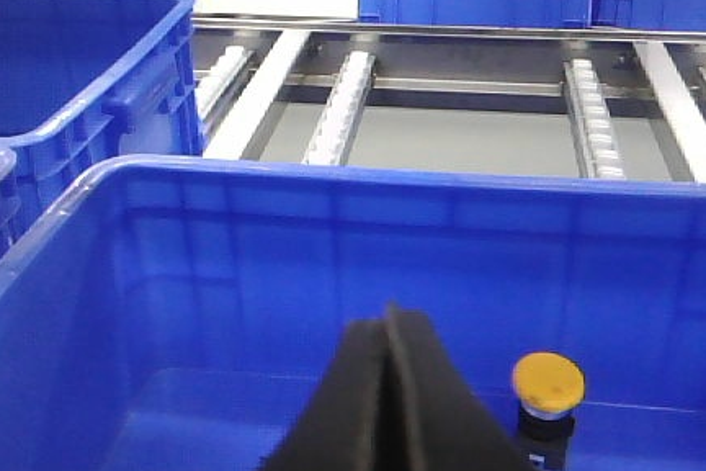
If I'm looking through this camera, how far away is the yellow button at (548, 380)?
17.1 inches.
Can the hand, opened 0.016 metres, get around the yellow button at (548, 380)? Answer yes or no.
No
